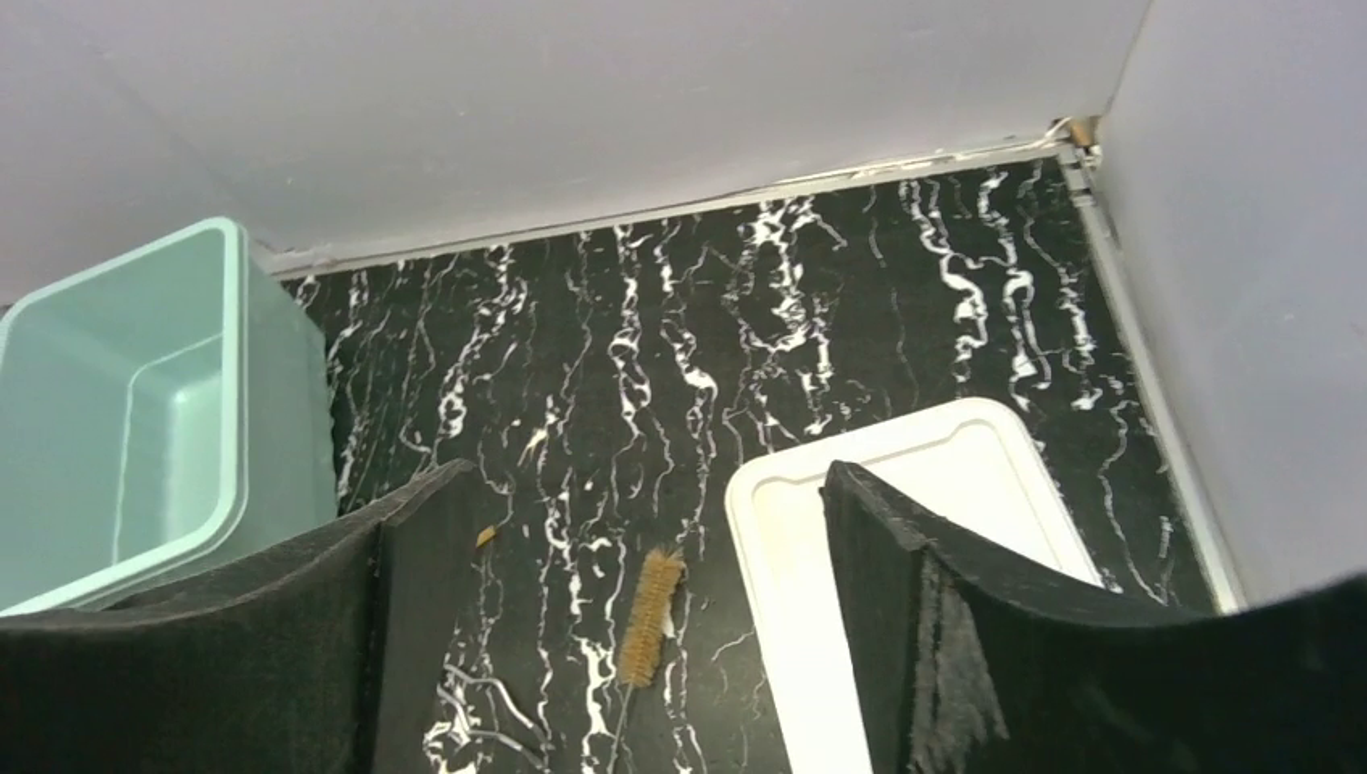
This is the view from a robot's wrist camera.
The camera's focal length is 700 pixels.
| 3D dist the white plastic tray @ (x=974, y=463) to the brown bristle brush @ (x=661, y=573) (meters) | 0.228 |
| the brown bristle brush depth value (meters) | 0.483 |
